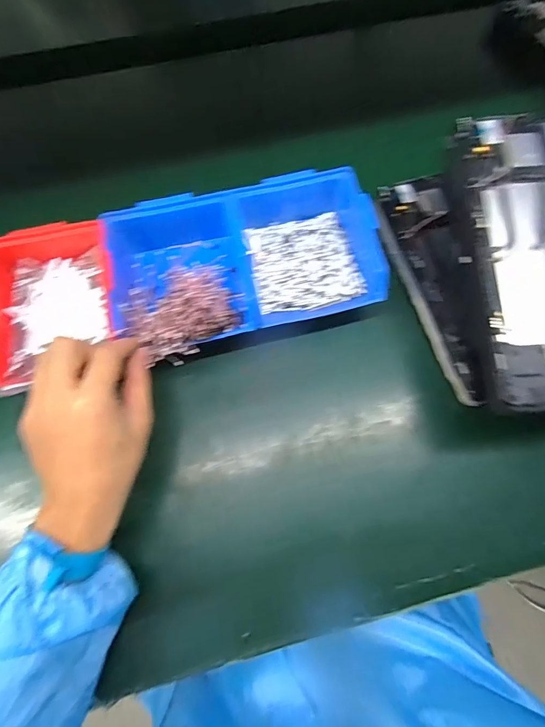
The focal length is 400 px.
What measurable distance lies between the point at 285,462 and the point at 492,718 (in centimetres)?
25.2

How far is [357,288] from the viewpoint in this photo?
15.87 inches

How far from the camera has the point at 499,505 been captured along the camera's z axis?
1.204 ft

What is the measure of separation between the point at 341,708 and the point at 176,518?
216mm

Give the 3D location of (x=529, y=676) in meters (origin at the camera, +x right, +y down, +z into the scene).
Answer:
(0.623, 0.757, 0.962)

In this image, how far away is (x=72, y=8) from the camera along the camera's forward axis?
79.1 centimetres

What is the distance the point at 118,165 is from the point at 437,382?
29.23 inches

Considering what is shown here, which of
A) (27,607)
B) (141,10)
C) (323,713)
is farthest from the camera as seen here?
(141,10)

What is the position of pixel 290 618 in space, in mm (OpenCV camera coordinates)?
(17, 228, 361)

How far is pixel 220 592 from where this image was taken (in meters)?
0.354

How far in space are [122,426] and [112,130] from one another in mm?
707

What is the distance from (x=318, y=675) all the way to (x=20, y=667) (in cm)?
24.4

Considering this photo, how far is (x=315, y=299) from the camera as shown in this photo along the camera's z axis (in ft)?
1.341

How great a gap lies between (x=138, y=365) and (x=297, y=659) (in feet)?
1.007

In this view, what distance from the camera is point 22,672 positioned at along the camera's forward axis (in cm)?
26.1

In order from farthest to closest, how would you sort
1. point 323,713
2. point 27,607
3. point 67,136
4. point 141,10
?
1. point 141,10
2. point 67,136
3. point 323,713
4. point 27,607

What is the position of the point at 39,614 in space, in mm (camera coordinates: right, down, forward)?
(-150, 162, 264)

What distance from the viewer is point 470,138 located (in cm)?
33.6

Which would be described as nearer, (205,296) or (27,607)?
(27,607)

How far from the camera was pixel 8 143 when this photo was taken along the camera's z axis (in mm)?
665

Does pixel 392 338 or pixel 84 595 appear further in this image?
pixel 392 338

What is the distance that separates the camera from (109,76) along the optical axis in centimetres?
73.8

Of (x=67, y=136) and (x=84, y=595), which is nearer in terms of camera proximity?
(x=84, y=595)
